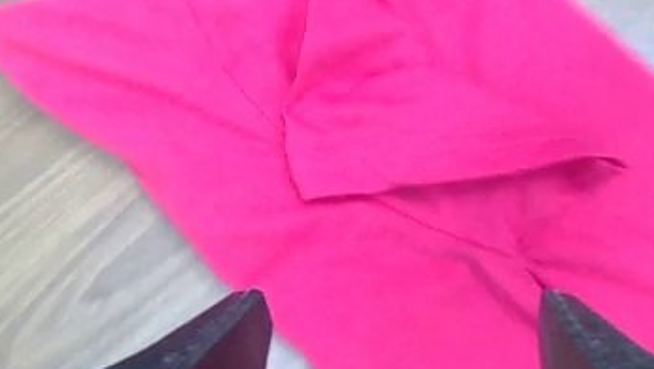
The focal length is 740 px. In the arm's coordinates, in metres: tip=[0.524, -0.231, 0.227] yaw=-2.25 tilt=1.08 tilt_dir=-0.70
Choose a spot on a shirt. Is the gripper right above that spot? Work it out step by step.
Shirt: at (447, 101)
Going straight down, the gripper lands at: (406, 339)
Offset right in the image ≈ 0.019 m
Offset up in the image ≈ 0.105 m
Image right, in the arm's axes = (cos(yaw), sin(yaw)) = (cos(-2.25), sin(-2.25)) = (-0.628, -0.778)
Image up, in the arm's axes = (-sin(yaw), cos(yaw)) = (0.778, -0.628)
Move = offset right × image right + offset up × image up = 0.019 × (-0.628, -0.778) + 0.105 × (0.778, -0.628) = (0.070, -0.081) m
Goal = tip + move = (0.524, -0.231) + (0.070, -0.081) = (0.594, -0.312) m
Distance to move = √(0.070² + (-0.081)²) = 0.107 m
Lined up (within 0.02 m)? 0.107 ≥ 0.02, so no
